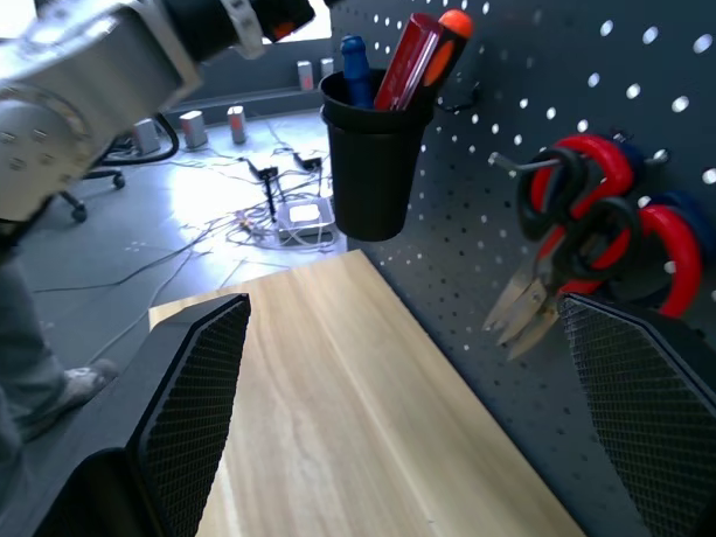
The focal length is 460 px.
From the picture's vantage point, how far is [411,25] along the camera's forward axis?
0.270m

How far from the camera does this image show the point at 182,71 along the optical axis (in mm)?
220

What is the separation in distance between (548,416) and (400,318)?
222mm

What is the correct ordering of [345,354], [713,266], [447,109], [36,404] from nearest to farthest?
[713,266] → [447,109] → [345,354] → [36,404]

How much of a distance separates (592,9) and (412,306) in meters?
0.364

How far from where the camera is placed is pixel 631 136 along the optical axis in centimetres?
21.1

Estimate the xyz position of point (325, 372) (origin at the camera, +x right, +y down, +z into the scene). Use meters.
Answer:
(-0.033, 0.107, 0.473)

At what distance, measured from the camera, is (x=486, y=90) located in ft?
0.989

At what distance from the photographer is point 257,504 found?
14.46 inches

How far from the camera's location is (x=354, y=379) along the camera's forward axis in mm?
463

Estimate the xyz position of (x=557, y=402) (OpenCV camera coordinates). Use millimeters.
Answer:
(140, 94, 321)

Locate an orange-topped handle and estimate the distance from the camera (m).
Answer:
(450, 33), 0.263 m

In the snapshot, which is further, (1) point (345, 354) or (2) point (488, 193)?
(1) point (345, 354)

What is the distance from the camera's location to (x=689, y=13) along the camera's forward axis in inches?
6.97

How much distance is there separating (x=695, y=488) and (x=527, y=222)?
0.195 m

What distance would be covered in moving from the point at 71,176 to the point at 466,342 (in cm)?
34.0

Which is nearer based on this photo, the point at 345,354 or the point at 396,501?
the point at 396,501

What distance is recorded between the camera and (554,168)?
0.747 feet
